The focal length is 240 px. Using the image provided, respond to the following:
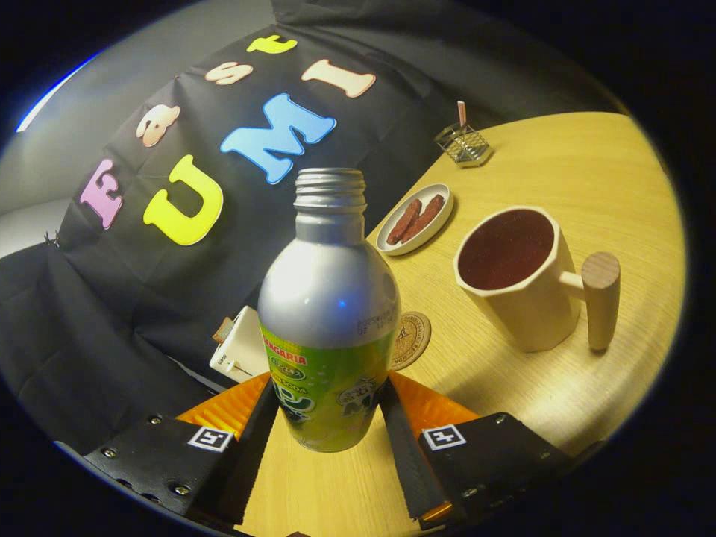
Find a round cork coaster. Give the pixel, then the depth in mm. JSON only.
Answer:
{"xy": [412, 338], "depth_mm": 282}

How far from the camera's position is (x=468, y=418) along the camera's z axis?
80mm

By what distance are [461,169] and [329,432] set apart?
24.57 inches

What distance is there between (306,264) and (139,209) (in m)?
1.008

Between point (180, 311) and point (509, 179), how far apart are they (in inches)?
41.81

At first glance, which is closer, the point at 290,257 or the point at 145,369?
the point at 290,257

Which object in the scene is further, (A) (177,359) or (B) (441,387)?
(A) (177,359)

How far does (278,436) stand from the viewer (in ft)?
1.009

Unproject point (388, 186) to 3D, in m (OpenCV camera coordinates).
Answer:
(0.108, -0.311, 0.771)

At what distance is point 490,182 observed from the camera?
0.383 metres

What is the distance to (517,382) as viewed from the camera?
14.4 centimetres

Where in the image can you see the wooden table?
(592, 179)

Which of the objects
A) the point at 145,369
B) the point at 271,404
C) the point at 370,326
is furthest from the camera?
the point at 145,369

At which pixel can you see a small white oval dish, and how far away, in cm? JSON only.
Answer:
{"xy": [418, 219], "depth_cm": 45.8}

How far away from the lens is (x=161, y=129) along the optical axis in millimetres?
580

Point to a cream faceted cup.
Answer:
(516, 280)

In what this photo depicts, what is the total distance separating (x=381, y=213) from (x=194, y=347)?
91.2cm

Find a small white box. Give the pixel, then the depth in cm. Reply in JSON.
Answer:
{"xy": [240, 347], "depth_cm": 41.1}

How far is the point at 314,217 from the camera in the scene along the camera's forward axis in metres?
0.084

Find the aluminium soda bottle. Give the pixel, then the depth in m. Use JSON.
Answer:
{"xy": [330, 313], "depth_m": 0.079}

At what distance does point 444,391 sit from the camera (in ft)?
0.637

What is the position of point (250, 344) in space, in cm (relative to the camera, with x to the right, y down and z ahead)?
(-20.7, 17.2, 42.4)

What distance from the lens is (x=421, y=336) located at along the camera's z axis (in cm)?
27.2
